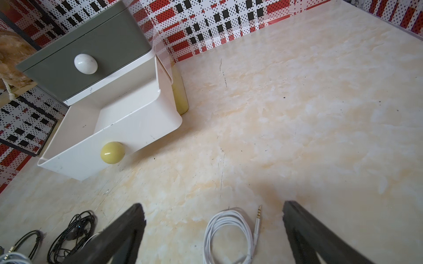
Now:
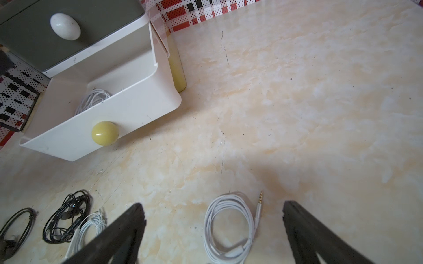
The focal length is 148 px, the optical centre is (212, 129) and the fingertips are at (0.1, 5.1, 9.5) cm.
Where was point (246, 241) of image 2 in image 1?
[245, 258]
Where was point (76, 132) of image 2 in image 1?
[87, 152]
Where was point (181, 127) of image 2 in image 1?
[183, 146]
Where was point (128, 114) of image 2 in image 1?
[134, 135]
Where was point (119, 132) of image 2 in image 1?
[125, 151]
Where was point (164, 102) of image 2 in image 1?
[166, 123]
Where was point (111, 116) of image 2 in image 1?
[119, 137]
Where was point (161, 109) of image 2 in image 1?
[163, 129]
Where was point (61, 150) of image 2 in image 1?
[73, 170]
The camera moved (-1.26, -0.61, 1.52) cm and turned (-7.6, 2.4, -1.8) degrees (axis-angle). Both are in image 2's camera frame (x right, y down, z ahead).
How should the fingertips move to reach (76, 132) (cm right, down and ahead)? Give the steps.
Same point in image 1: (87, 152)
Lens distortion: small
Without the rotation = (87, 152) rotated by (7.6, -2.4, 1.8) degrees = (77, 129)
Parallax in y = 129 − 132 = -3 px, too small to triangulate
Depth ≈ 19.2 cm
Right of the camera = (x − centre x) × depth ÷ focal length = (76 − 212) × 19.2 ÷ 148 = -17.6 cm
Down from the camera = (y − centre y) × depth ÷ focal length = (132 − 129) × 19.2 ÷ 148 = 0.4 cm
From the fingertips = (right, down, depth) − fingertips = (-17.6, 0.4, 19.2) − (0.1, 5.1, 9.5) = (-17.7, -4.7, 9.7) cm
Would the fingertips close on that exact spot? no
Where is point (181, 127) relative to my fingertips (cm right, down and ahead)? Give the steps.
Same point in image 1: (183, 146)
Lens distortion: small
Without the rotation = (183, 146) rotated by (7.6, -2.4, 1.8) degrees = (176, 125)
Parallax in x = 176 − 181 = -5 px, too small to triangulate
Depth ≈ 29.1 cm
Right of the camera = (x − centre x) × depth ÷ focal length = (181 − 212) × 29.1 ÷ 148 = -6.1 cm
Down from the camera = (y − centre y) × depth ÷ focal length = (127 − 129) × 29.1 ÷ 148 = -0.4 cm
From the fingertips = (right, down, depth) − fingertips = (-6.1, -0.4, 29.1) − (0.1, 5.1, 9.5) = (-6.2, -5.5, 19.6) cm
Would the fingertips close on that exact spot? no
